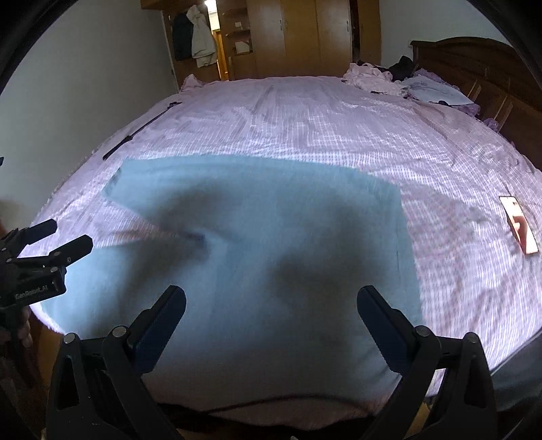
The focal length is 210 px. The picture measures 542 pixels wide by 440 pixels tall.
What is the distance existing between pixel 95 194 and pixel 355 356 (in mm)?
639

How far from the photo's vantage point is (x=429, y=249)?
0.698 ft

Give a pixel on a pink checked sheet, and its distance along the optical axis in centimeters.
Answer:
[305, 118], 50.4 centimeters

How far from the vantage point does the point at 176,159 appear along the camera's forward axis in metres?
0.426

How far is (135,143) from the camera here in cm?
57.9

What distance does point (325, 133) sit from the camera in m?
0.429

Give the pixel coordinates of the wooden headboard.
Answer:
(474, 61)

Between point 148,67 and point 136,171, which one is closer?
point 136,171

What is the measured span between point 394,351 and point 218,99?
41.59 inches

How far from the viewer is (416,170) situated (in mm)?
329

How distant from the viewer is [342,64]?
182.5 centimetres

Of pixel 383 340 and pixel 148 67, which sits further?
pixel 148 67

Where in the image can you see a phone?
(520, 228)

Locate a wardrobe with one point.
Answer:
(305, 34)

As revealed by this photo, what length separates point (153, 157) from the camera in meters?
0.457

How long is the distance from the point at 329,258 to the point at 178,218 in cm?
22.4

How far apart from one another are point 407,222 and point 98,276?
46.8 centimetres

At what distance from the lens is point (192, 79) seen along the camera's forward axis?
4.000 ft

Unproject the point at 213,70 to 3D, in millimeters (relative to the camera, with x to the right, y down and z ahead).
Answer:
(-838, -2276, 2308)

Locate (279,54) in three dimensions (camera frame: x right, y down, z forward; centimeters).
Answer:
(10.1, -213.8, 190.8)

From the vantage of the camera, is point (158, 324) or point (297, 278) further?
point (297, 278)

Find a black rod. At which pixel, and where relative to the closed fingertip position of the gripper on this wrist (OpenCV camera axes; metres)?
(131, 136), offset (-0.573, -0.410, 0.523)
